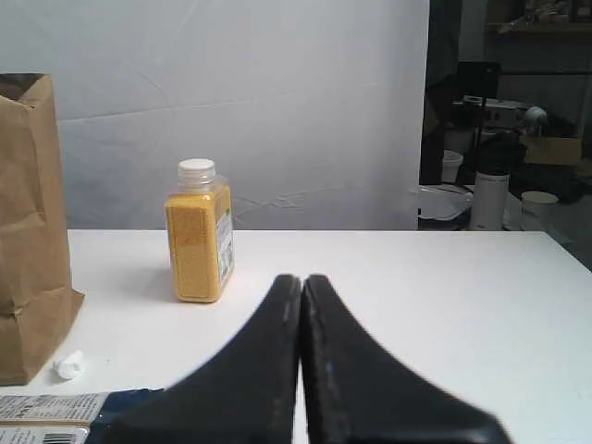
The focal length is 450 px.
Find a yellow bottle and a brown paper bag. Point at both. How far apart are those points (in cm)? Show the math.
Yellow bottle: at (200, 210), depth ≈ 48.7 cm
Brown paper bag: at (40, 304), depth ≈ 42.6 cm
Difference in the image plane ≈ 16.0 cm
Depth difference = 48.7 − 42.6 = 6.1 cm
Straight-line distance = √(difference in the image plane² + depth difference²) = √(16.0² + 6.1²) = 17.1 cm
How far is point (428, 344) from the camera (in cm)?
46.2
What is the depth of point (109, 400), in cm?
36.4
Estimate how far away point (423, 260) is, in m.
0.630
